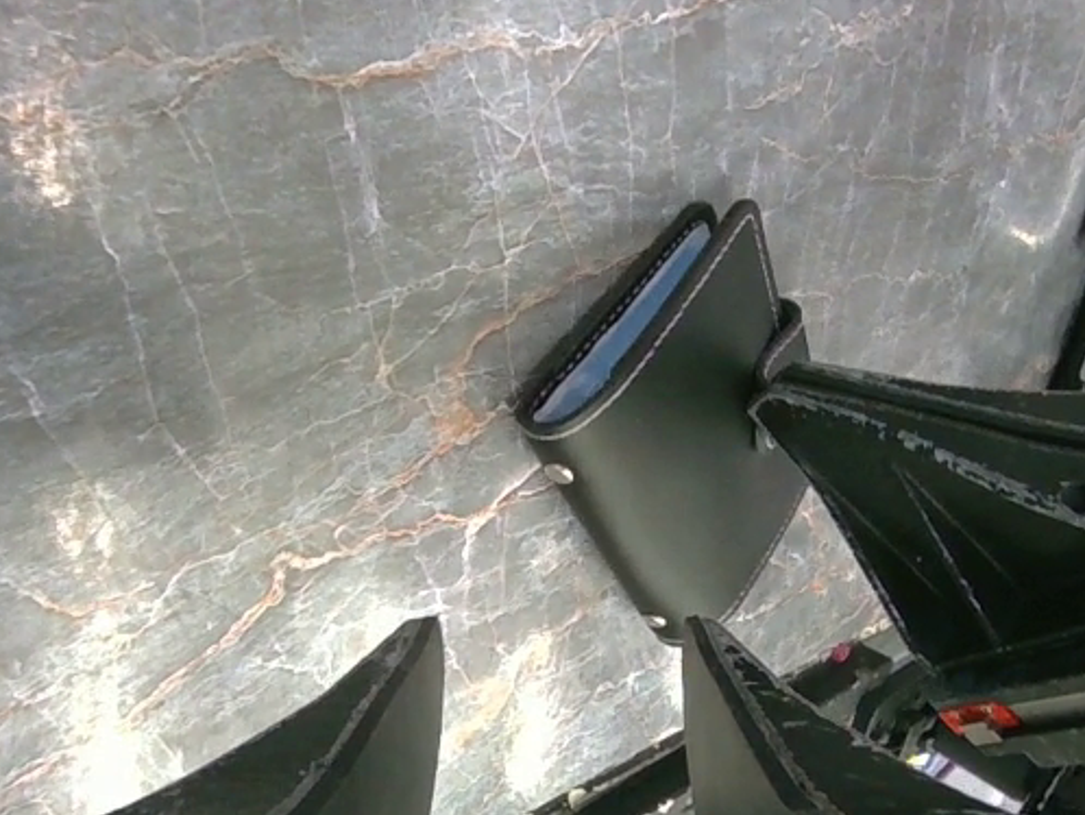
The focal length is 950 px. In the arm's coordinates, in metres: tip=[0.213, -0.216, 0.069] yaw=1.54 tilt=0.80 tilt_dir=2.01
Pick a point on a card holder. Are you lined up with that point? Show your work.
Card holder: pixel (676, 480)
Spot straight below the gripper: (350, 491)
Offset right in the picture: about 0.081 m
Offset up in the picture: about -0.022 m
Picture right, in the arm's axes = (cos(yaw), sin(yaw)) = (cos(1.54), sin(1.54)) = (0.031, 1.000)
Picture up, in the arm's axes = (-sin(yaw), cos(yaw)) = (-1.000, 0.031)
Move = offset right * picture right + offset up * picture up = 0.081 * (0.031, 1.000) + (-0.022) * (-1.000, 0.031) = (0.025, 0.080) m
Goal = tip + move = (0.213, -0.216) + (0.025, 0.080) = (0.238, -0.136) m
Length of the move = sqrt(0.025^2 + 0.080^2) = 0.084 m
Lined up (within 0.02 m)? 0.084 >= 0.02, so no
